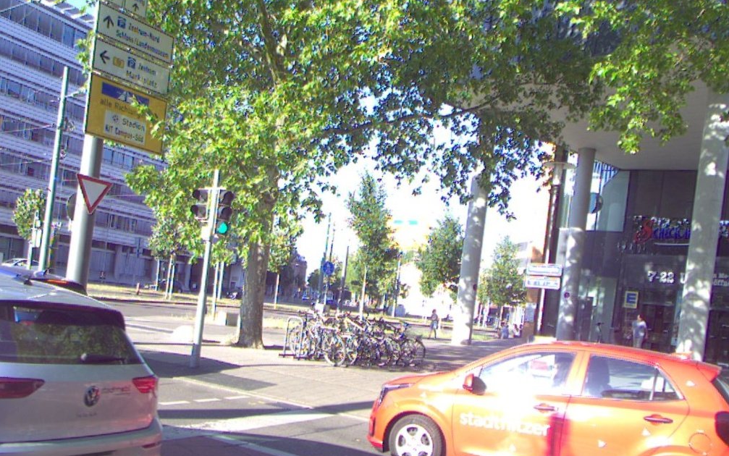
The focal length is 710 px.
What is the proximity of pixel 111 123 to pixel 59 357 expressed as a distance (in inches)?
472

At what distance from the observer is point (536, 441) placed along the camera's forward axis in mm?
6611

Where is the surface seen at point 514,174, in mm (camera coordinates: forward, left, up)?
(23409, -4666, 1565)

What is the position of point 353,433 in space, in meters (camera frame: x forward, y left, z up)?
(8.72, 0.14, -2.46)

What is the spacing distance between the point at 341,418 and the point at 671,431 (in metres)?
4.81

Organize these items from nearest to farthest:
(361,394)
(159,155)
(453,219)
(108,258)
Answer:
(361,394) → (159,155) → (453,219) → (108,258)

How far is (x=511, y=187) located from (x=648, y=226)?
1920cm

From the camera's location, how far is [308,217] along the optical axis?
1605 centimetres

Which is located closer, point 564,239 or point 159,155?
point 159,155

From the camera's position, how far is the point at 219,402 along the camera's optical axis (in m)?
9.96

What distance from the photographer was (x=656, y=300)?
38.4 metres

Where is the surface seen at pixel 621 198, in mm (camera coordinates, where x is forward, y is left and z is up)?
(41429, -14111, 1468)

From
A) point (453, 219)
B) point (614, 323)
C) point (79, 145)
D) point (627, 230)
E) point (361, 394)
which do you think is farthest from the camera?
point (79, 145)

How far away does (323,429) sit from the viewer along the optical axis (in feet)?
28.8

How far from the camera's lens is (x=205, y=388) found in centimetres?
1105

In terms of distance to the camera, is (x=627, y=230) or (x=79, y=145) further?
(x=79, y=145)

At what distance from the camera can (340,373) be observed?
14253 mm

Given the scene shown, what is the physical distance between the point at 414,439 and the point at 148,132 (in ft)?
34.9

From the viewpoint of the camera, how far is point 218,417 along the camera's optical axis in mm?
8701

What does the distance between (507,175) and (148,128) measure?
33.1 feet

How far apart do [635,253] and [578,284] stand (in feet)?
17.4

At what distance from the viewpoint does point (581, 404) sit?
650 cm

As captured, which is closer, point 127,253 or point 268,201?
point 268,201
